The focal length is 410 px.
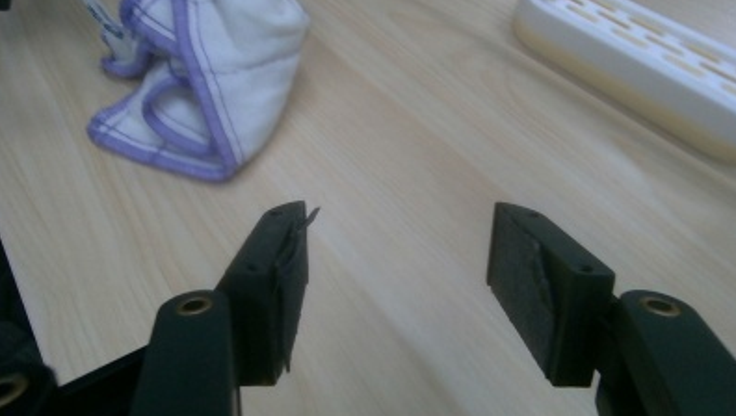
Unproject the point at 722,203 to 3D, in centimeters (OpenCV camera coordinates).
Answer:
(16.1, -0.2, 18.5)

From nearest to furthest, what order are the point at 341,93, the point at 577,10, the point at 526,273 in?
1. the point at 526,273
2. the point at 341,93
3. the point at 577,10

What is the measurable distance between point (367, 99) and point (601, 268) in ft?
0.555

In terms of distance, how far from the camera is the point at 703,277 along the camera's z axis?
0.166 metres

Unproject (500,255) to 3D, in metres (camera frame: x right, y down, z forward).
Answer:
(0.032, 0.011, 0.099)

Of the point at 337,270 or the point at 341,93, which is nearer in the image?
the point at 337,270

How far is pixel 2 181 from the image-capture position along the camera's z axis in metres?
0.190

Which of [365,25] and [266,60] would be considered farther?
[365,25]

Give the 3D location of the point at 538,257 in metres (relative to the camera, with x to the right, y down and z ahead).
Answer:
(0.034, 0.010, 0.081)

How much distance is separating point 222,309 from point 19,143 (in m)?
0.212

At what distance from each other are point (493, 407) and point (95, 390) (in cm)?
12.3

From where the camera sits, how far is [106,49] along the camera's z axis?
0.242 meters

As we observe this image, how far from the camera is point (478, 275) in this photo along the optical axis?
6.52 inches

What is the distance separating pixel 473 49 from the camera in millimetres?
243

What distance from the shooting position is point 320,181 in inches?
7.50

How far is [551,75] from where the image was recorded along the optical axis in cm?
23.1

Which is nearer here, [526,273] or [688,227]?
[526,273]

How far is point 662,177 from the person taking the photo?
0.633 feet

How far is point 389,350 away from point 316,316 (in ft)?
0.099

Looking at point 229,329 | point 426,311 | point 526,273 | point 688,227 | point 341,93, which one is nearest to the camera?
point 229,329

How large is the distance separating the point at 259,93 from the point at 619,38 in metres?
0.204

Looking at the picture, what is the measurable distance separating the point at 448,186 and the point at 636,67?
0.116m

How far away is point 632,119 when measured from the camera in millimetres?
213
